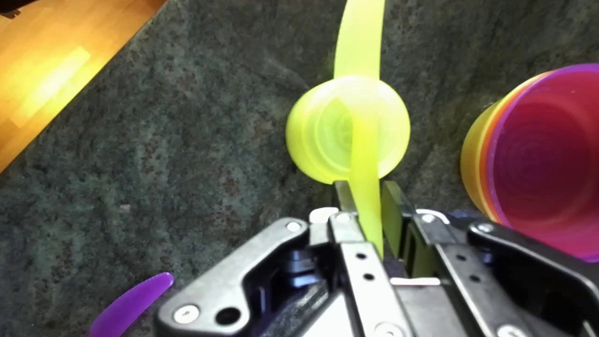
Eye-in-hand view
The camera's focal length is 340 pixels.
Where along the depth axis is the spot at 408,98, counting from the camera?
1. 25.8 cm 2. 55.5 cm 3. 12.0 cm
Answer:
1
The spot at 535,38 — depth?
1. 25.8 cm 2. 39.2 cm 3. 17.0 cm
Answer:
1
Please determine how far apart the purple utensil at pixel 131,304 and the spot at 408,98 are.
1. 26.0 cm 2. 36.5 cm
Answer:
1
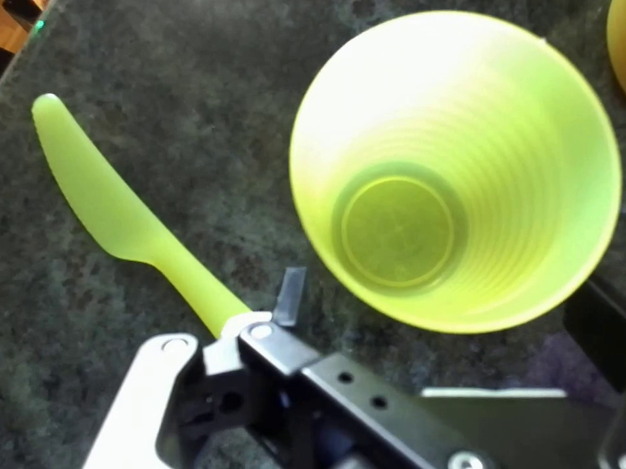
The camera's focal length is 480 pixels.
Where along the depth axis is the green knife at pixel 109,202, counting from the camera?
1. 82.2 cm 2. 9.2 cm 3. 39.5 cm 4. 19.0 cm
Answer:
4
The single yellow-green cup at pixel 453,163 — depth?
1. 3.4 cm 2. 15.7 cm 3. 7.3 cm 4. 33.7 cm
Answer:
2
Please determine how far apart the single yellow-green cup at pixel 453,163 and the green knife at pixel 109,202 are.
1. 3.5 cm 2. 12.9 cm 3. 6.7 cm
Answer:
2
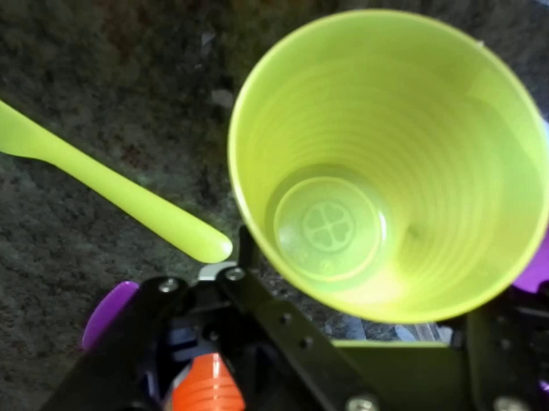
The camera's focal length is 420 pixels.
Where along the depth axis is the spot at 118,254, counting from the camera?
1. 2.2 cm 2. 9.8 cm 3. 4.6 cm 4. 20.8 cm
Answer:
4
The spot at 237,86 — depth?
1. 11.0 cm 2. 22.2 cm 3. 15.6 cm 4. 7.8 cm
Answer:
3
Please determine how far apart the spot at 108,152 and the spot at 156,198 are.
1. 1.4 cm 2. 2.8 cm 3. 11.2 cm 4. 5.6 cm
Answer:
2
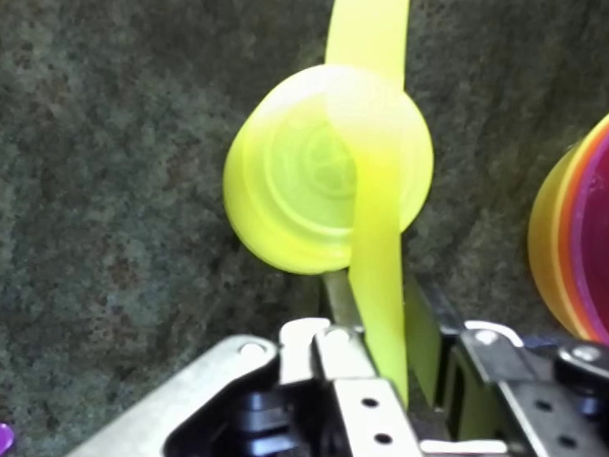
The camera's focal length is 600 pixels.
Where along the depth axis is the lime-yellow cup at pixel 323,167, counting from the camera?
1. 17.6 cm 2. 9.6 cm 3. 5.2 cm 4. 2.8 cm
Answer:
1
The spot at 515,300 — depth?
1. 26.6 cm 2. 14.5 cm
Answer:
1
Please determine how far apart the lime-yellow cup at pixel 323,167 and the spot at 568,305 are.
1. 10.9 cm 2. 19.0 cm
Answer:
1
